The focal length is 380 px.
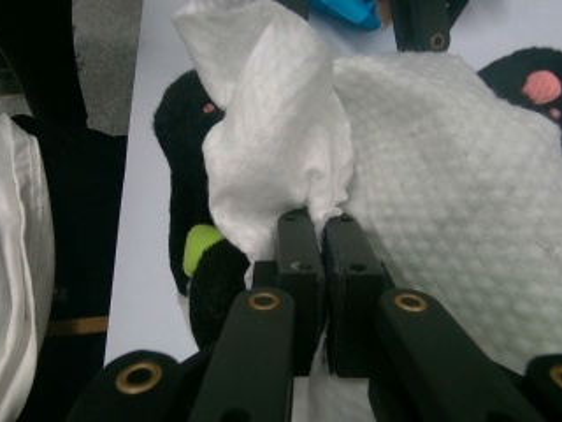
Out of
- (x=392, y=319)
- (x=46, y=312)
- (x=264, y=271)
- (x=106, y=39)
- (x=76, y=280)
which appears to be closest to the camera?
(x=392, y=319)

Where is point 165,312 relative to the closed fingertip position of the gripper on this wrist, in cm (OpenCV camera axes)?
(-6.9, 4.5, 8.9)

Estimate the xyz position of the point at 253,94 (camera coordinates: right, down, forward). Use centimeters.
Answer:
(-0.7, -2.9, 9.4)

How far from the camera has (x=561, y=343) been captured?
0.243 feet

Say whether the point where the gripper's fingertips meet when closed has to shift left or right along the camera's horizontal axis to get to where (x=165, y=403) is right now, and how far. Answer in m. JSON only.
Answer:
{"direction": "left", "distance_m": 0.023}

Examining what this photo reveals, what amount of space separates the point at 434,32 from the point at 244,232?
10.0cm

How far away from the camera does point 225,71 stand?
104mm

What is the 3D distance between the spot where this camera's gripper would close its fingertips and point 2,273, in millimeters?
238

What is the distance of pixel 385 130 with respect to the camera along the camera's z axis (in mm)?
101

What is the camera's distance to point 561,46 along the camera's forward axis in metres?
0.319

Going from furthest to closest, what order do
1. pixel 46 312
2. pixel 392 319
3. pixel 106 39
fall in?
pixel 106 39, pixel 46 312, pixel 392 319

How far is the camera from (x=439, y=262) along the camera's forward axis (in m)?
0.091

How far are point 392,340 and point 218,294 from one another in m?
0.049

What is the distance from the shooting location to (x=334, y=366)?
0.080m

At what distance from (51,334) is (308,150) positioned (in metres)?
0.278

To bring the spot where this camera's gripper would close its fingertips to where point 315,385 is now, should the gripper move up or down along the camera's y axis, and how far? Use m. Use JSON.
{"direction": "down", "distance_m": 0.031}

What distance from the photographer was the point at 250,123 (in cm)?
9.4

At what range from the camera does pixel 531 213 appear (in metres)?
0.079

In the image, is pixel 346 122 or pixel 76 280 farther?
pixel 76 280

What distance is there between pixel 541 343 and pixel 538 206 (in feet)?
0.090

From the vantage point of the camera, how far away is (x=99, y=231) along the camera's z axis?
32.1cm

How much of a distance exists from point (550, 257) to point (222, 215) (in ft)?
0.247

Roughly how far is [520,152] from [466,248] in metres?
0.024

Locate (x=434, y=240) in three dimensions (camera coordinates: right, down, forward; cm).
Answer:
(3.7, 0.7, 9.2)

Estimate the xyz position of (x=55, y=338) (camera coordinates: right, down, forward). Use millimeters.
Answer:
(-170, 96, 282)

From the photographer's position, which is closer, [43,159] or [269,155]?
[269,155]

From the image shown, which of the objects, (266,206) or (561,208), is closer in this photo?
(561,208)
